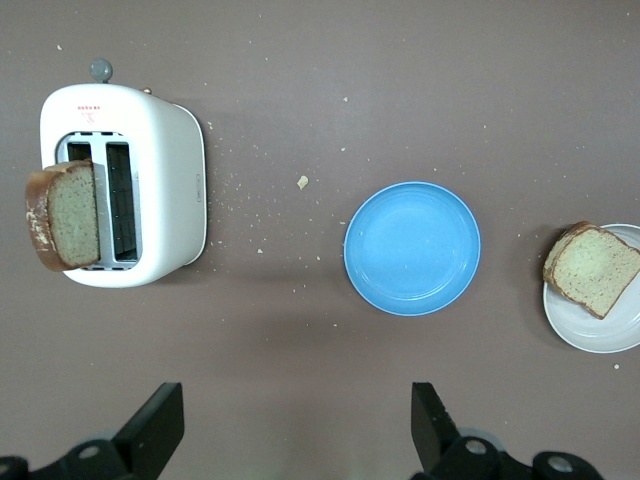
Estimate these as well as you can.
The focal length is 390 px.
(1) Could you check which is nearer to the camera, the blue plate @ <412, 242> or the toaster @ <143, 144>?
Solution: That would be the toaster.
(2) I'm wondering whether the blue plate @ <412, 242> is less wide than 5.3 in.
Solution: No.
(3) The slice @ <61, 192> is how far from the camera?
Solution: Close to 363 mm.
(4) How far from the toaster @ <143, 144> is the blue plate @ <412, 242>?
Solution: It's about 379 mm.
